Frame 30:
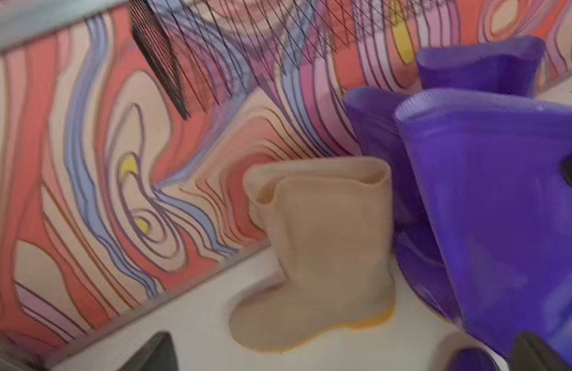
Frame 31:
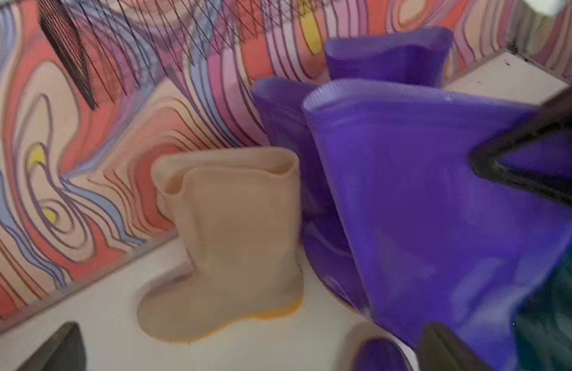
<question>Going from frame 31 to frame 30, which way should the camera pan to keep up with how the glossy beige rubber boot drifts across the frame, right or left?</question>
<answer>right</answer>
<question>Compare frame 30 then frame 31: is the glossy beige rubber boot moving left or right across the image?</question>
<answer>left</answer>
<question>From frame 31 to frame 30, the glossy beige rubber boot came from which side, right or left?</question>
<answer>left</answer>
